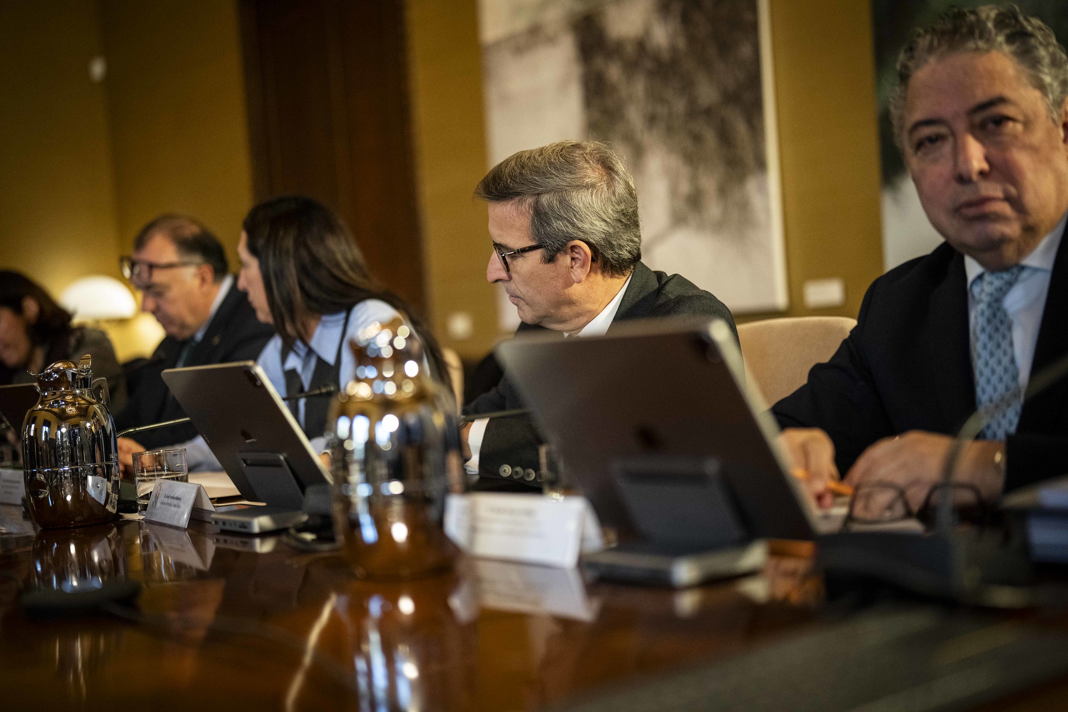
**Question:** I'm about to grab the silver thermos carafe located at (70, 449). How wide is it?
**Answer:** 0.13 m

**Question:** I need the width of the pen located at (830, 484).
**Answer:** 0.01 m

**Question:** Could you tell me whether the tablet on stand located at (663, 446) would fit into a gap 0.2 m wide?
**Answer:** nope

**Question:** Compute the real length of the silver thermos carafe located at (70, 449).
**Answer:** 0.22 m

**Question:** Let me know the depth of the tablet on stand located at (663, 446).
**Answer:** 1.48 m

